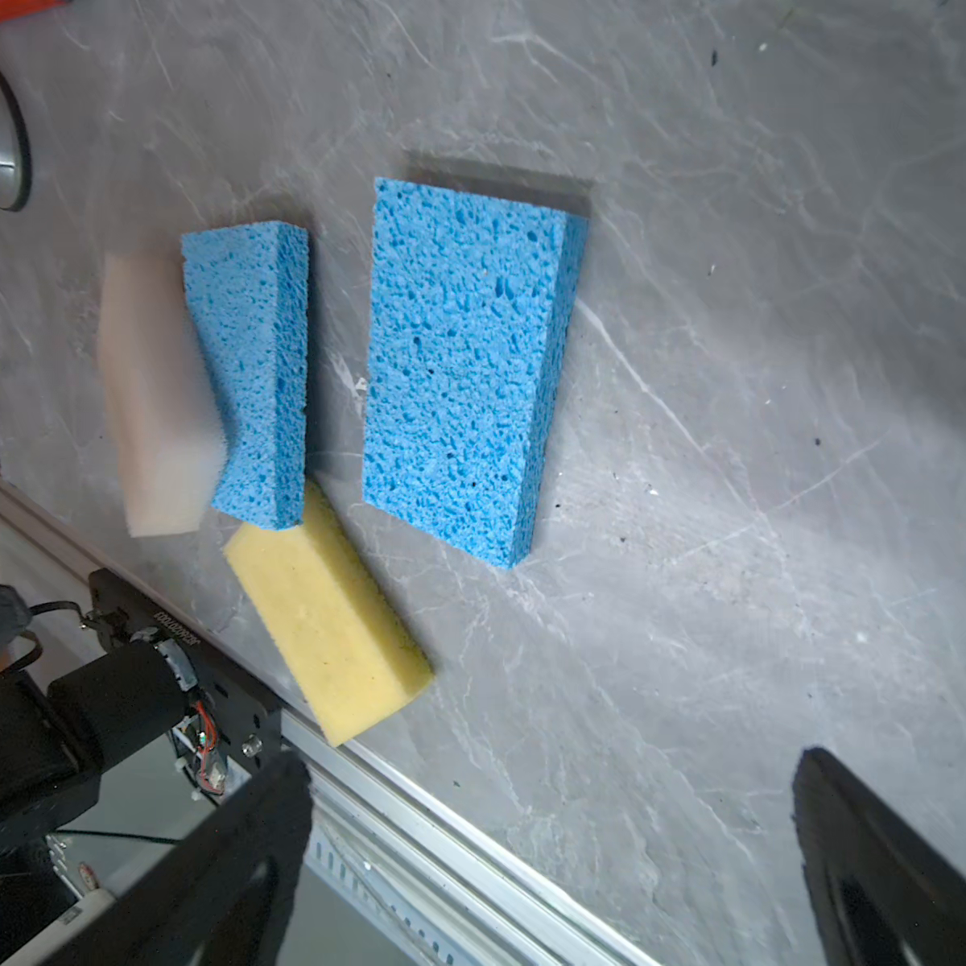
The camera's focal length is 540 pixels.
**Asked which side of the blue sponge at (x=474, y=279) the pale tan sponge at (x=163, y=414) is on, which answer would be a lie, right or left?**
right

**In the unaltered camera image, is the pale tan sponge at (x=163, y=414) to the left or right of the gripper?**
left

